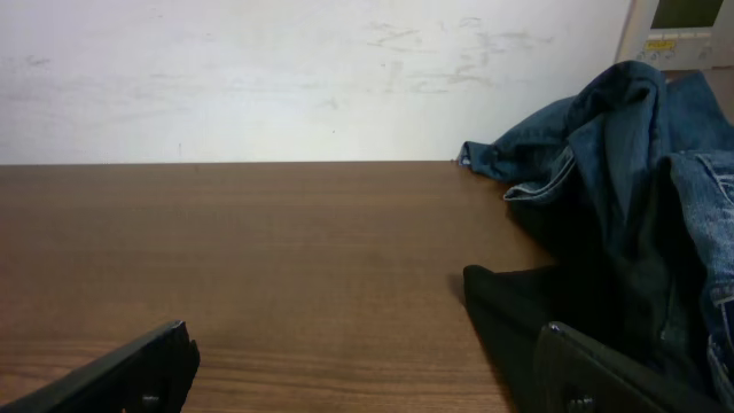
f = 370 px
The black garment at <516, 310> sits 30.2 cm from the camera.
The distance from the camera to pixel <587, 44> exceeds that to pixel <682, 116> by 15.3 cm.
The distance separating pixel <294, 80> and the black garment at <516, 310> is roughly 44.9 cm.
The vector from pixel <587, 44> to pixel <135, 285> has a length of 65.2 cm.
Pixel <528, 67> sits 54.8 cm from the camera.
The z-distance from the camera to pixel <719, 213> is 23.1 cm.
